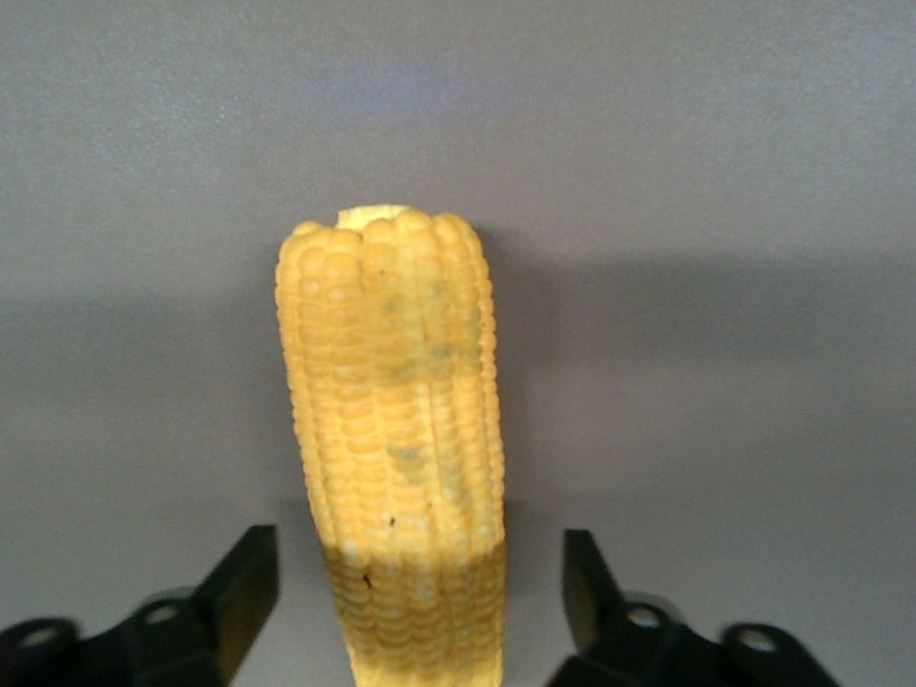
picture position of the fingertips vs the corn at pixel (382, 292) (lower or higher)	lower
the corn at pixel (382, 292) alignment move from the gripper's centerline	left 1 cm and up 8 cm
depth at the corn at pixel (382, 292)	11 cm
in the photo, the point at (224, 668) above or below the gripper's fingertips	below
